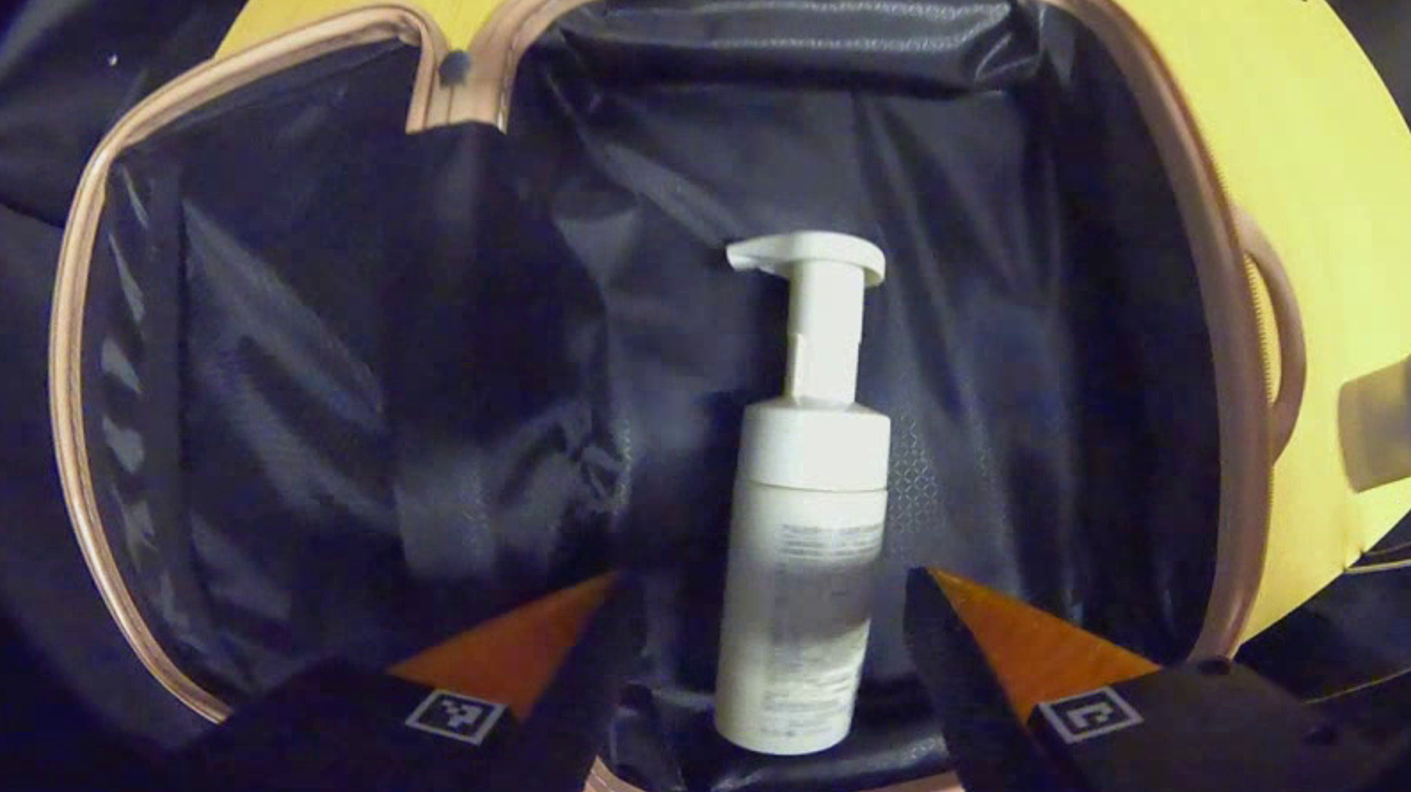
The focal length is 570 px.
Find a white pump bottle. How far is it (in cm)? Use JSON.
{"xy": [811, 467], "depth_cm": 14.3}
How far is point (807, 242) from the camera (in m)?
0.16
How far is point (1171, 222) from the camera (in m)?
0.16
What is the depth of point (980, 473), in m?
0.20
